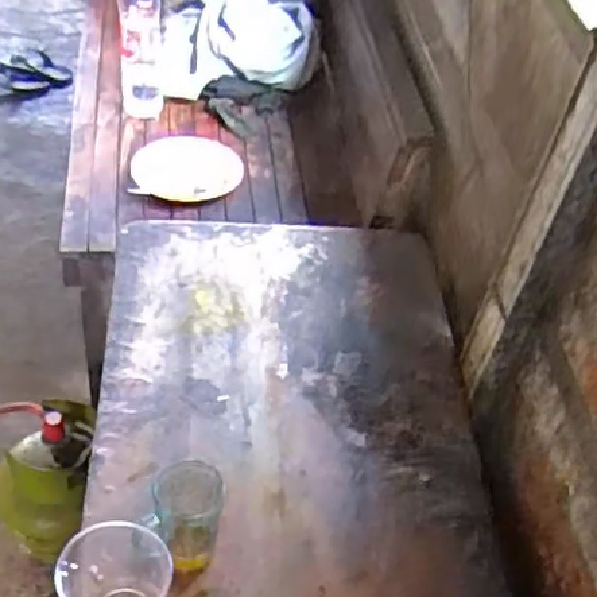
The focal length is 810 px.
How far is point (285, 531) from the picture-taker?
3.123ft

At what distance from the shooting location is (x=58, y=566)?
0.749 m

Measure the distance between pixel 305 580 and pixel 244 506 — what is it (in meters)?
0.127

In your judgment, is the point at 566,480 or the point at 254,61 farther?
the point at 254,61

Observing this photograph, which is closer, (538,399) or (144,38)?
(538,399)

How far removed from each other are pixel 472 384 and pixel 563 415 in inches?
6.23

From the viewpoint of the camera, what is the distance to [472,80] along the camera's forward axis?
135.5 cm

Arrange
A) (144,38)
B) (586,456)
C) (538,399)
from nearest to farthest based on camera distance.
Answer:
(586,456) < (538,399) < (144,38)

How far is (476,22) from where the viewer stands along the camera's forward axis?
1.339m

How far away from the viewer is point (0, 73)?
271.1 centimetres

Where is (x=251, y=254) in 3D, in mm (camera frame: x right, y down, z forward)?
(-78, -61, 1292)

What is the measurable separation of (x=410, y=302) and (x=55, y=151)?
155.0cm

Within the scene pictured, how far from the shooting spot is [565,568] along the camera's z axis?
0.907 meters

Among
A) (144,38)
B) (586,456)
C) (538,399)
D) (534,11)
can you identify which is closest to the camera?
(586,456)

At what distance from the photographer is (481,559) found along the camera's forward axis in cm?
94.4

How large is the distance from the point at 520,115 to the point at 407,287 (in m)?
0.270

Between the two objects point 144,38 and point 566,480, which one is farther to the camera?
point 144,38

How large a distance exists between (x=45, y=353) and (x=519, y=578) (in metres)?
1.408

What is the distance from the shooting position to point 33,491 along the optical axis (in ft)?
4.411

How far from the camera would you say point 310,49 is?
6.201ft

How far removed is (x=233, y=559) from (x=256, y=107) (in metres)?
1.192

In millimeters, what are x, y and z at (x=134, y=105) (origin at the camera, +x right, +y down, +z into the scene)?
(-360, -399, 1817)

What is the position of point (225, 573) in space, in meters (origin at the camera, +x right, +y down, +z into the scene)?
(-0.081, 0.313, 0.884)
